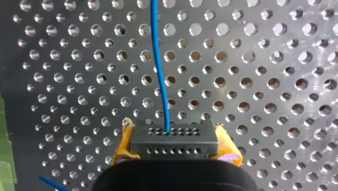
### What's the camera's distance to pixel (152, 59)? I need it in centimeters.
19.4 centimeters

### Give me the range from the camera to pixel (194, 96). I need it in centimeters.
19.8 centimeters

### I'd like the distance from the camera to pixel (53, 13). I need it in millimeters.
195 millimeters

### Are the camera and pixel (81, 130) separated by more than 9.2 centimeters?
yep

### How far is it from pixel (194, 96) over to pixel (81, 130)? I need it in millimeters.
112 millimeters

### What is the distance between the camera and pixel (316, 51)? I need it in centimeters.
17.3 centimeters

